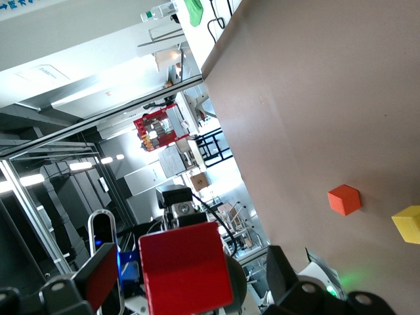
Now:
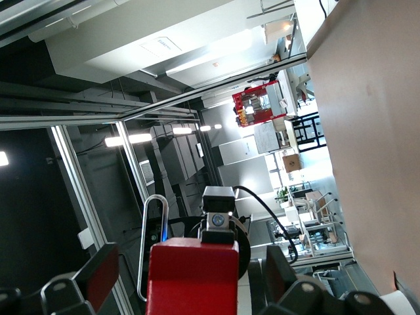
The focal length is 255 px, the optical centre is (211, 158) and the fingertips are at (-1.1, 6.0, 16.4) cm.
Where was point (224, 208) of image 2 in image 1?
[185, 198]
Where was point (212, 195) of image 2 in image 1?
[170, 190]
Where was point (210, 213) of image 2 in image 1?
[175, 204]
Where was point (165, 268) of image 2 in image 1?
[156, 257]
